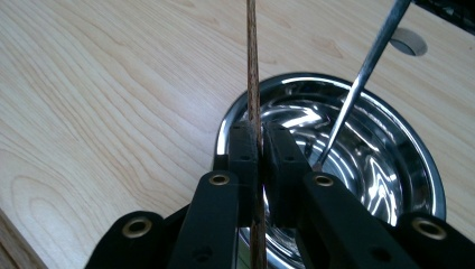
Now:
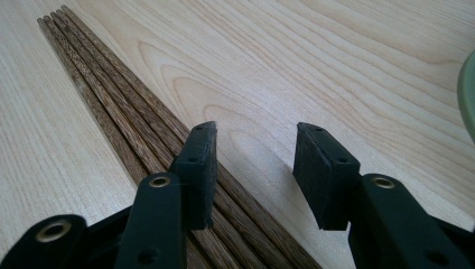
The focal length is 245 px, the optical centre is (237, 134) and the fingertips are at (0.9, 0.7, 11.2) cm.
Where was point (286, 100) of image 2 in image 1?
[85, 168]
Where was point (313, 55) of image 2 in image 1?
[119, 125]
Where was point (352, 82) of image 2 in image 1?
[142, 150]
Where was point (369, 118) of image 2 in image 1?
[144, 181]
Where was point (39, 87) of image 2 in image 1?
out of view
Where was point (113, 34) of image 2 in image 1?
out of view
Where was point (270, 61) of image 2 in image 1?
[82, 132]
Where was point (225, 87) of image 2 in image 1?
[36, 158]
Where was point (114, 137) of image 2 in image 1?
out of view
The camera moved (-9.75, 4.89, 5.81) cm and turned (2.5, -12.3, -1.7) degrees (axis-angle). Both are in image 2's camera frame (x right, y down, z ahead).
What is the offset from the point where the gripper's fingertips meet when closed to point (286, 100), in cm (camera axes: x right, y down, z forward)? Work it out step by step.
Match in image 1: (85, 168)
Lens distortion: small
With the camera's turn undone = (85, 168) rotated by (-2.5, 12.3, 1.7) degrees = (149, 172)
Disparity in x = 149 − 286 = -137 px
Pixels from centre = 149 − 237 = -88 px
Depth = (focal length × move right − pixels from centre × move ahead) ÷ disparity = (245 × (-9.75) − (-88) × 5.81) ÷ (-137) = (-2388.75 − (-511.28)) ÷ (-137) = -1877.47 ÷ (-137) = 13.7 cm
Right of the camera = (x − centre x) × depth ÷ focal length = (286 − 237) × 13.7 ÷ 245 = 2.7 cm
Down from the camera = (y − centre y) × depth ÷ focal length = (100 − 134) × 13.7 ÷ 245 = -1.9 cm
Offset = (right, down, depth) − fingertips = (2.7, -1.9, 13.7) − (0.9, 0.7, 11.2) = (1.8, -2.6, 2.5) cm
Between the fingers? no
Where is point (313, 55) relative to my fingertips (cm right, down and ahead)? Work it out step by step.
Match in image 1: (119, 125)
Lens distortion: small
With the camera's turn undone = (119, 125) rotated by (-2.5, 12.3, 1.7) degrees = (179, 134)
Disparity in x = 179 − 313 = -134 px
Pixels from centre = 179 − 237 = -58 px
Depth = (focal length × move right − pixels from centre × move ahead) ÷ disparity = (245 × (-9.75) − (-58) × 5.81) ÷ (-134) = (-2388.75 − (-336.98)) ÷ (-134) = -2051.77 ÷ (-134) = 15.3 cm
Right of the camera = (x − centre x) × depth ÷ focal length = (313 − 237) × 15.3 ÷ 245 = 4.7 cm
Down from the camera = (y − centre y) × depth ÷ focal length = (55 − 134) × 15.3 ÷ 245 = -4.9 cm
Offset = (right, down, depth) − fingertips = (4.7, -4.9, 15.3) − (0.9, 0.7, 11.2) = (3.8, -5.6, 4.1) cm
Between the fingers? no
